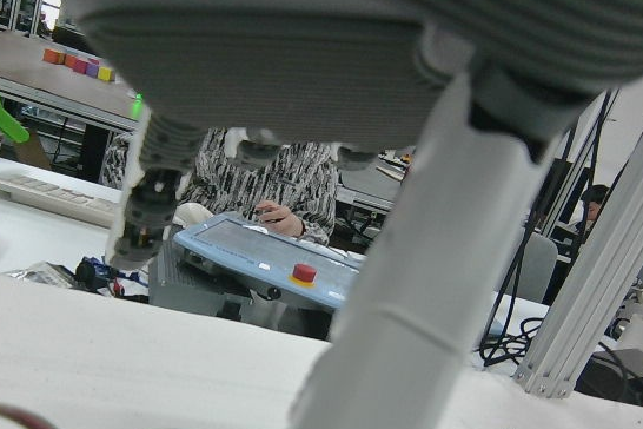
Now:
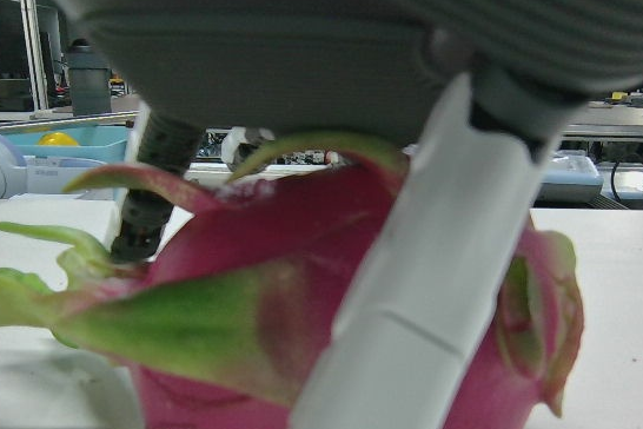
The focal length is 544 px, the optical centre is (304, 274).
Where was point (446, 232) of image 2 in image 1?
moved
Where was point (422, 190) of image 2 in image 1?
moved
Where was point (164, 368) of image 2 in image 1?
out of view
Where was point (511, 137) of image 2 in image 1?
on the gripper
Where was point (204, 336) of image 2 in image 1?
out of view
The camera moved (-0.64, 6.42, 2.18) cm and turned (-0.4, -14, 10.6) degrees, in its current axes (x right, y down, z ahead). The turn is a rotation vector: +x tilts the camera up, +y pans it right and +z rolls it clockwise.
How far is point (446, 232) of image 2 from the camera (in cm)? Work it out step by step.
In image 1: it moved, so can't triangulate
Depth by eye ≈ 6.8 cm
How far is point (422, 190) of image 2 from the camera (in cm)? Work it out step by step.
In image 1: it moved, so can't triangulate
Depth by eye ≈ 7.0 cm
